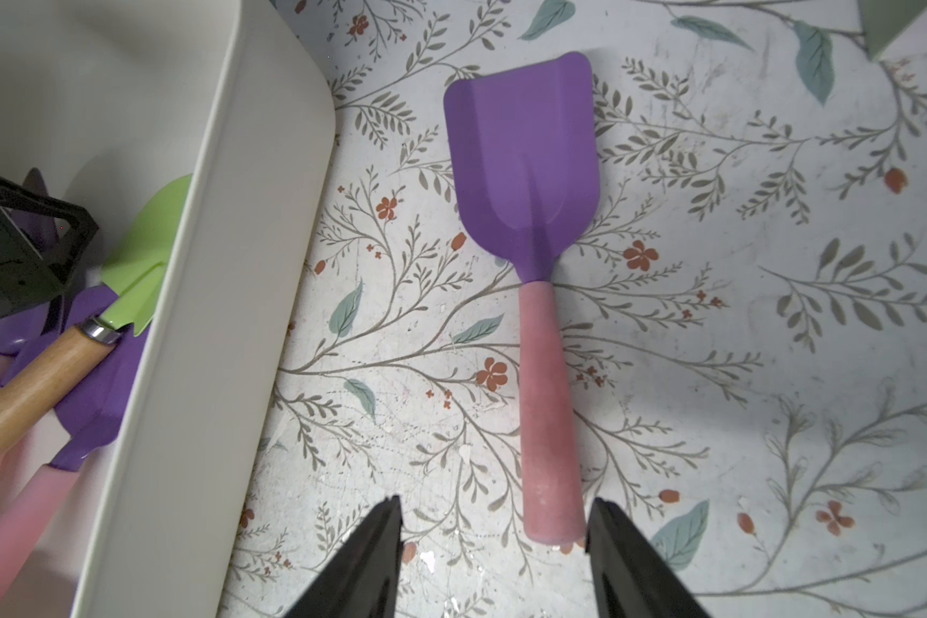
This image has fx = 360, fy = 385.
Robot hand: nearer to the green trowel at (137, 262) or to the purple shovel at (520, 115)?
purple shovel
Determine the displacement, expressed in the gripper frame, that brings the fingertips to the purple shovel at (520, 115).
right by 0.9 cm; up by 9.1 cm; forward by 13.7 cm
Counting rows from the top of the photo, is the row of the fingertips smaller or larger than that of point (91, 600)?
smaller
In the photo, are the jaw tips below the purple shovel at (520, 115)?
yes
